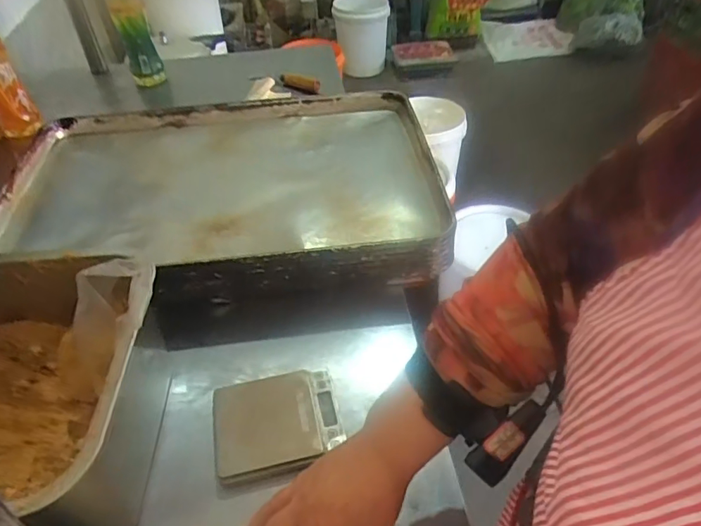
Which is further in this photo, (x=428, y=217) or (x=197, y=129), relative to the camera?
(x=197, y=129)

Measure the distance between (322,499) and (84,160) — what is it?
0.69 m

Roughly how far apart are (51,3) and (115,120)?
79.3cm

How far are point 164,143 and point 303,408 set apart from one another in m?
0.55

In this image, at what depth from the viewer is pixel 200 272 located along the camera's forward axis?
0.60m

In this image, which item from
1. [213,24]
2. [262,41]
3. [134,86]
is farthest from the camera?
[262,41]

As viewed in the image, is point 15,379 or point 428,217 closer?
point 15,379

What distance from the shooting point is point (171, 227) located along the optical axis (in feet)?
2.20

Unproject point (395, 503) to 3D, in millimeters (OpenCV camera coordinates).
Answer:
(34, 181, 381)

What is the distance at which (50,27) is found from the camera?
1456 millimetres

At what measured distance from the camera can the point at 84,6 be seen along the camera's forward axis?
3.619ft

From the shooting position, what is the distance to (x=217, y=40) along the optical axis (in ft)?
6.29

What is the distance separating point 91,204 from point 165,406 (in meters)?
0.36

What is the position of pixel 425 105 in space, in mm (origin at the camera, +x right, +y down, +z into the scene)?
(299, -627, 2080)

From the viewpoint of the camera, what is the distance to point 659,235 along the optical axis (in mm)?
270

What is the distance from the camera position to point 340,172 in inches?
29.74

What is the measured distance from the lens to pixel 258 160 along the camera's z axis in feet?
2.63

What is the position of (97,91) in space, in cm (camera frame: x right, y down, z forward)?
(-54.2, -36.6, 113.9)

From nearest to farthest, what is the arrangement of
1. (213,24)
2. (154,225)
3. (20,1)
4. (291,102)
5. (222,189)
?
1. (154,225)
2. (222,189)
3. (291,102)
4. (20,1)
5. (213,24)

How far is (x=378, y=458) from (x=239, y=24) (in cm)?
271.8

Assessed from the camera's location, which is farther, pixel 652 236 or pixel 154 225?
pixel 154 225

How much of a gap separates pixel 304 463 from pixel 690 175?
39.6 centimetres

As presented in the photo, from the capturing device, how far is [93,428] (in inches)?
14.70
